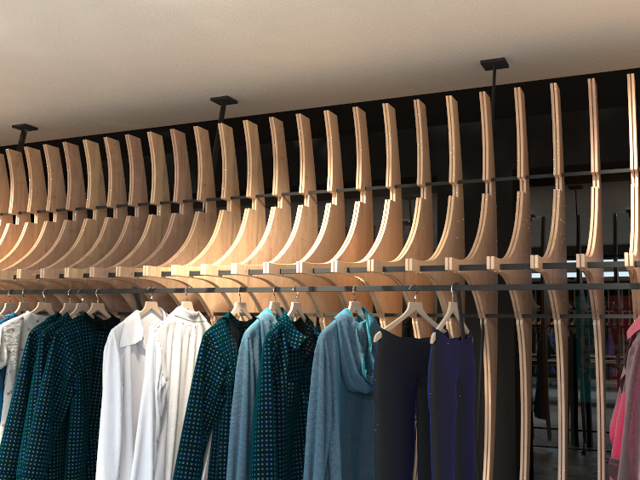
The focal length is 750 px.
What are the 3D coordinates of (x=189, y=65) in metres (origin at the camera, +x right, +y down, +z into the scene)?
(-0.78, -1.04, 4.50)

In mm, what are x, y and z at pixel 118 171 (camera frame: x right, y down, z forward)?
(-1391, -473, 5211)

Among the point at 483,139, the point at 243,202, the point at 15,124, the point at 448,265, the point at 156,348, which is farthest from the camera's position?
the point at 243,202

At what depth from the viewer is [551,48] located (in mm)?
4156

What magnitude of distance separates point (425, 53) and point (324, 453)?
226 centimetres

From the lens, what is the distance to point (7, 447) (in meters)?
3.90

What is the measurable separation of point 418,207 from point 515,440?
2414 millimetres

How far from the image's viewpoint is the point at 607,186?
595 centimetres

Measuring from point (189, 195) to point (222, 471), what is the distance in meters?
2.04

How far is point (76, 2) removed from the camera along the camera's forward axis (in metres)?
3.64

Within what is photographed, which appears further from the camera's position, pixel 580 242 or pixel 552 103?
pixel 580 242

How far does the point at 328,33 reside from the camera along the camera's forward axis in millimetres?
3984

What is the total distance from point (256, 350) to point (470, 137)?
126 inches

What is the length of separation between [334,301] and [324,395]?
109cm

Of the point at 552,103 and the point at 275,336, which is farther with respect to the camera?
the point at 552,103

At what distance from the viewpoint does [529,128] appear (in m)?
5.87

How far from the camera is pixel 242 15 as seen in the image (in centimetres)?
377

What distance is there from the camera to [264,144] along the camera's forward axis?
6865 mm

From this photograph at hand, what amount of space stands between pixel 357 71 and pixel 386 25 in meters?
0.70

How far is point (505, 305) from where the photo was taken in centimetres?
579

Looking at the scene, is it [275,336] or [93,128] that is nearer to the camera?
[275,336]

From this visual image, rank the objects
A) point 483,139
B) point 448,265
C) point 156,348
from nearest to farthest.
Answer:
point 448,265 < point 156,348 < point 483,139

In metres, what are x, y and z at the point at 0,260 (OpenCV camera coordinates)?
(-2.29, 0.14, 5.39)
